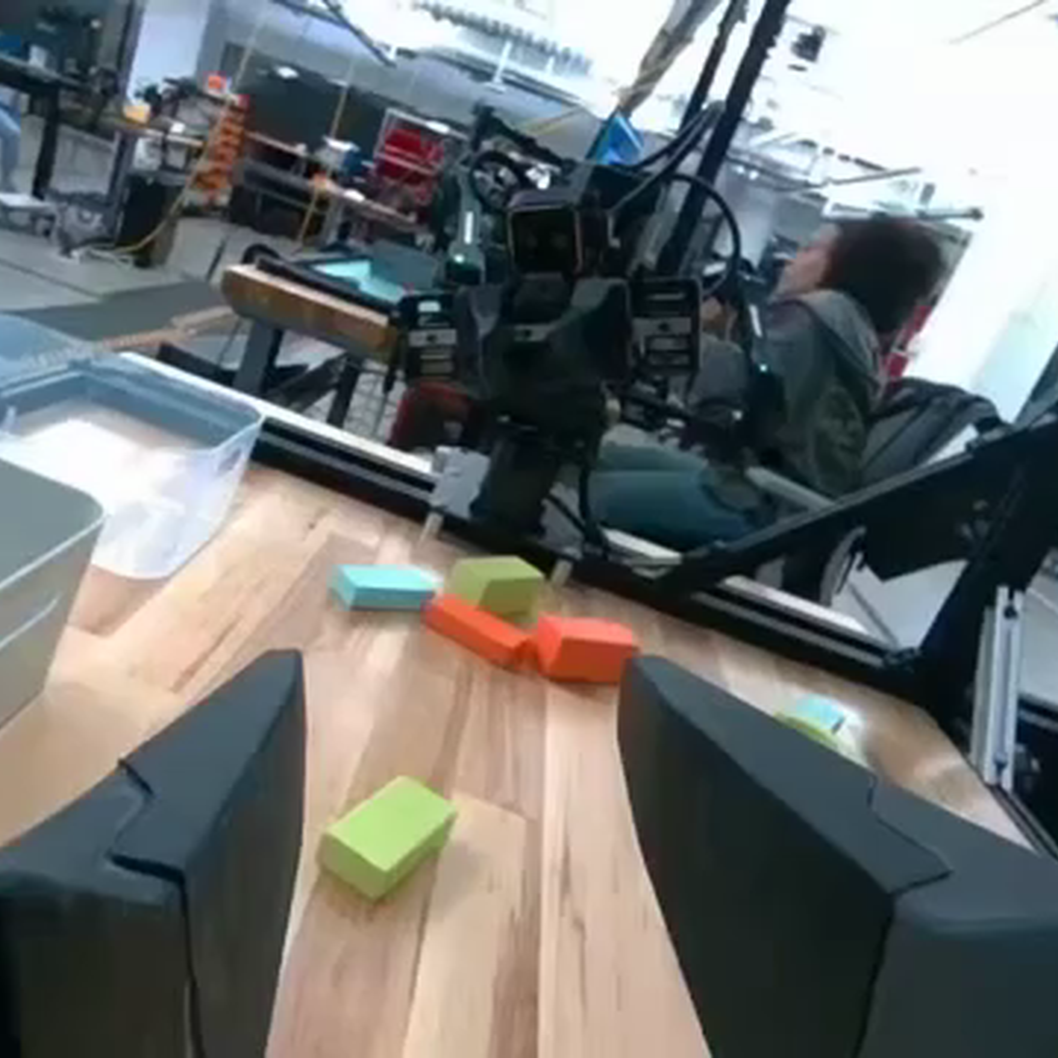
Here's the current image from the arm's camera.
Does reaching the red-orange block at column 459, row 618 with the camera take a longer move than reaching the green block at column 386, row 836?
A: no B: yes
B
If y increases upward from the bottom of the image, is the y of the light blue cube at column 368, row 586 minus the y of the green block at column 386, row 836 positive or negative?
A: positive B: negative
A
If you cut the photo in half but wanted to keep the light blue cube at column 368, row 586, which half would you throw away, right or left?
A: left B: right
B
